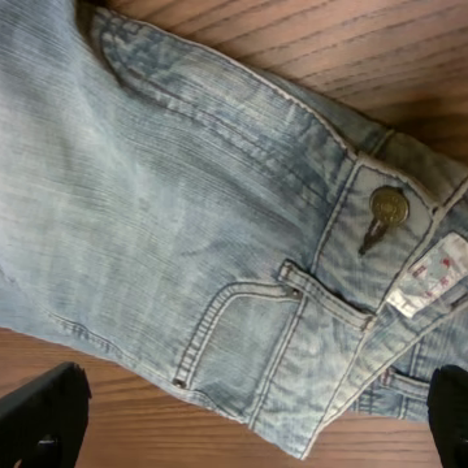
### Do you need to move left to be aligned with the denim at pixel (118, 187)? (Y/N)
Y.

